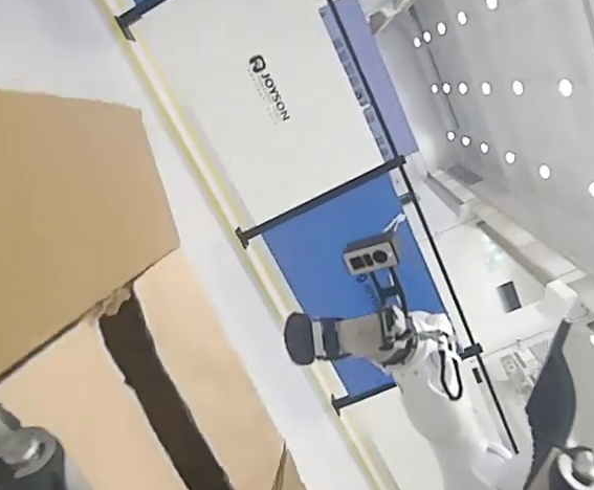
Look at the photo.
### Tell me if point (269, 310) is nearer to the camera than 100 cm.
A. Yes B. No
B

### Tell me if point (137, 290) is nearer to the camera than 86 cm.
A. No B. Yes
B

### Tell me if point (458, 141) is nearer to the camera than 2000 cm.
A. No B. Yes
B

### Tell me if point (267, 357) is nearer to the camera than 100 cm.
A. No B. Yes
A

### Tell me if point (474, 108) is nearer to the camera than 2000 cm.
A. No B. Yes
B

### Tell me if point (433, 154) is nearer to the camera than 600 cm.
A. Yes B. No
B

